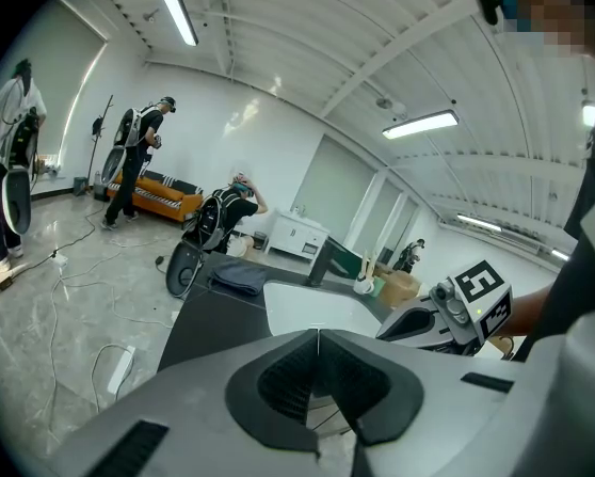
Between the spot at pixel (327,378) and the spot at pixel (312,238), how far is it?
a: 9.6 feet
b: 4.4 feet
a
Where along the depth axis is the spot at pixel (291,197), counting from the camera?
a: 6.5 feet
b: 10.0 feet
b
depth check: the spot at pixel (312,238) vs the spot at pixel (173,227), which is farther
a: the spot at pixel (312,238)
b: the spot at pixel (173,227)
a
